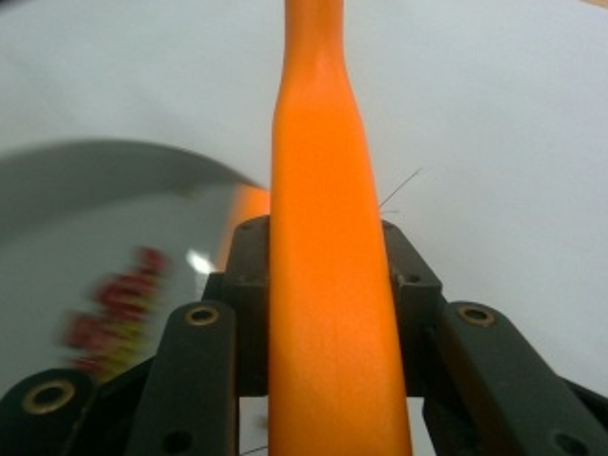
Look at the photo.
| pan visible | Yes. |
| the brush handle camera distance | 9 centimetres. |
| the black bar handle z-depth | Not in the image. |
